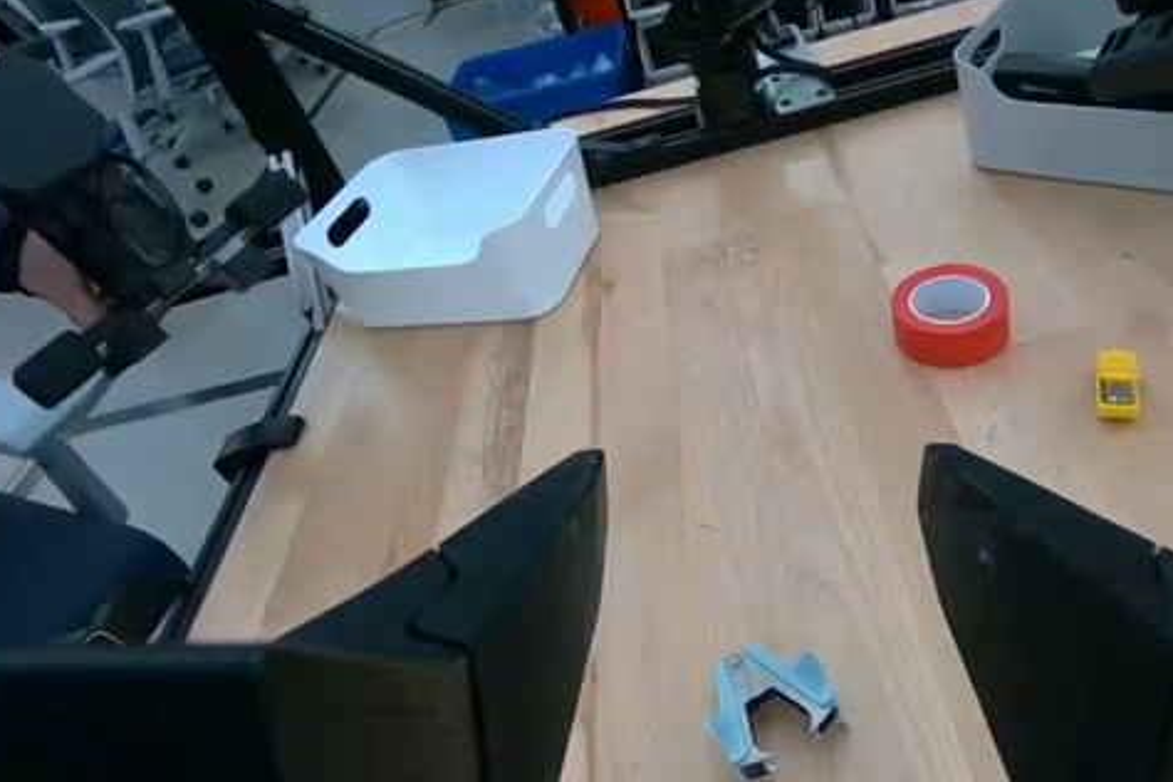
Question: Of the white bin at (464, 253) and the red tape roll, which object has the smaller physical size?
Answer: The red tape roll.

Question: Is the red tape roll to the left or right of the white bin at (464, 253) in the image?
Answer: Right.

